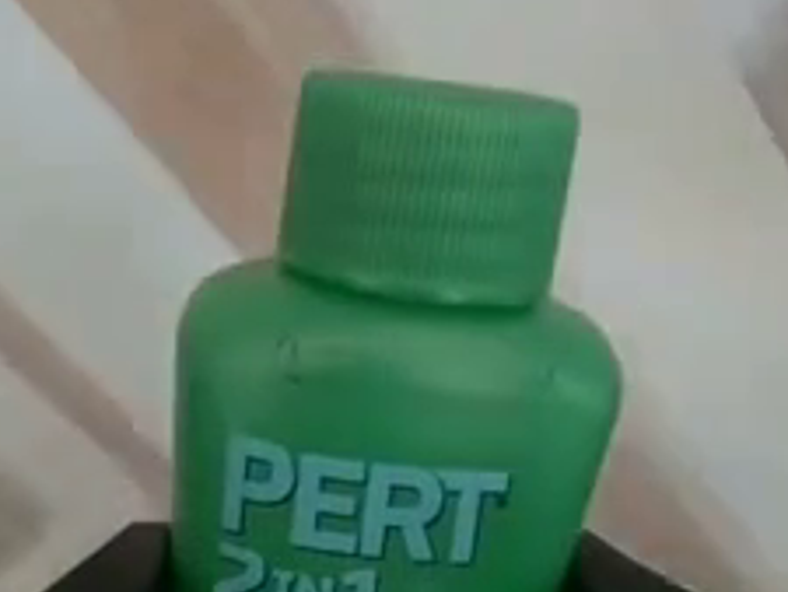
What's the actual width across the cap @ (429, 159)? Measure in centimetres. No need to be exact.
2
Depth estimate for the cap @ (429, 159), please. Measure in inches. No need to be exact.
3
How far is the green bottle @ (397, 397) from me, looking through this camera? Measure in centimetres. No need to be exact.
8
